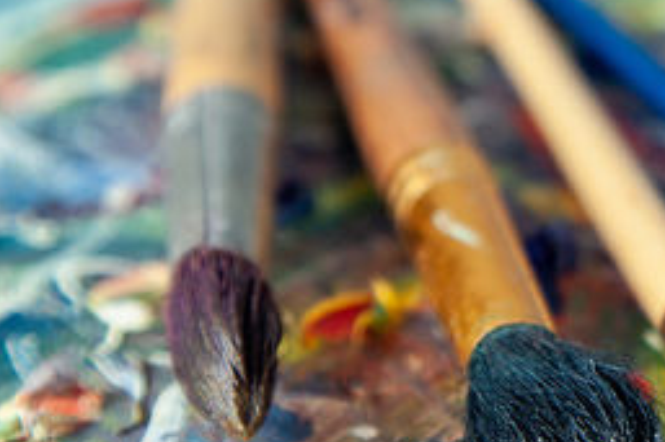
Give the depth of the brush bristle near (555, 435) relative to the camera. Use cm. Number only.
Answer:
29.2
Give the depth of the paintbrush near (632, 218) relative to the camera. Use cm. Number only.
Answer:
33.6
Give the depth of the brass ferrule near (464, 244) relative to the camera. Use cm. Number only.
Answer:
32.5
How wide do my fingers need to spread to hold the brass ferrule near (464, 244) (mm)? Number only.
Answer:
12
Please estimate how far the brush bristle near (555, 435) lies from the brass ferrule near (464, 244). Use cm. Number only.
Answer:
3.9
